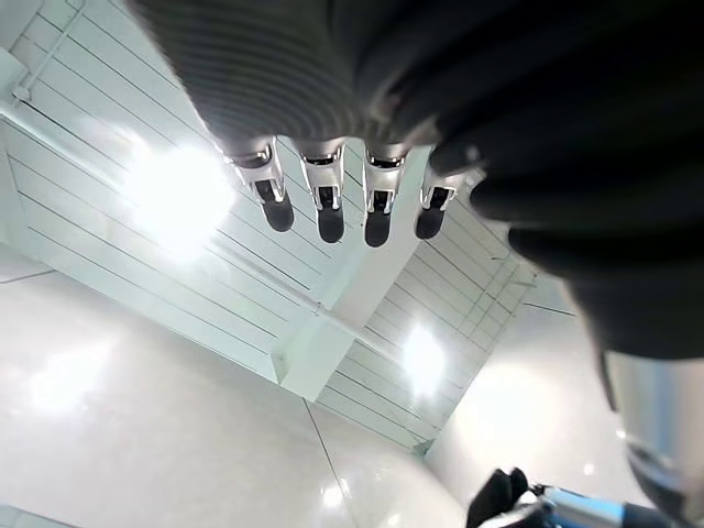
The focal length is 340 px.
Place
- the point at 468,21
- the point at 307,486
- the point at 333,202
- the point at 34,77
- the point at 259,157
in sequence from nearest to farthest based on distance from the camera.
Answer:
the point at 468,21 < the point at 259,157 < the point at 333,202 < the point at 307,486 < the point at 34,77

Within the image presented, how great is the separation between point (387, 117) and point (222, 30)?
0.033 metres

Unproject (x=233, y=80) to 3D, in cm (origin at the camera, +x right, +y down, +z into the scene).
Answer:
(-2.6, -4.3, 7.2)

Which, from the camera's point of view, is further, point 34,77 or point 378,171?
point 34,77

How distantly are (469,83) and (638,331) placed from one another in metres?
0.058

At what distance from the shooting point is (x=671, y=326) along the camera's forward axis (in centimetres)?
6.5

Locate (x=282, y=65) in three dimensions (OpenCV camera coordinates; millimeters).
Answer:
(-15, -42, 66)

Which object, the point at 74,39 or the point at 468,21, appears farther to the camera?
the point at 74,39

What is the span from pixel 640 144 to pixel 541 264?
0.102 feet

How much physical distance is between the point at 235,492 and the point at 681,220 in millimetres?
1035

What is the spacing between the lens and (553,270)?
73 mm

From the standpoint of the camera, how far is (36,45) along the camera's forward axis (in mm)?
1446

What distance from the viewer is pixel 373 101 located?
6.7 cm

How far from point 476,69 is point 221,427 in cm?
123.0

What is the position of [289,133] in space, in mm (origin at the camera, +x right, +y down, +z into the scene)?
(-18, -38, 87)

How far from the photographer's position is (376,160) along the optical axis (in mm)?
139

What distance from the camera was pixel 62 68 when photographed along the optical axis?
59.01 inches

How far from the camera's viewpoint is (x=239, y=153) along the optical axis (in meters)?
0.108

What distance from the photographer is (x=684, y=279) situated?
0.190ft

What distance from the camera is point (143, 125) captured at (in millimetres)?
1654

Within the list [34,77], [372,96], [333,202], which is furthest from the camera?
[34,77]

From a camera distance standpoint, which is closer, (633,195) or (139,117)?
(633,195)

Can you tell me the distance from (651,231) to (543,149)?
0.022 m
